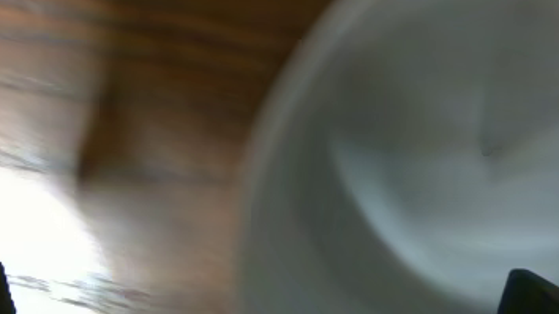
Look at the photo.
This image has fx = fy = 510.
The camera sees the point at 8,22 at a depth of four inches.
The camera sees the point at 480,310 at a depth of six inches.
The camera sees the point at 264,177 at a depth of five inches.
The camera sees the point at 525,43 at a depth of five inches.
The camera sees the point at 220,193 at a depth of five inches.
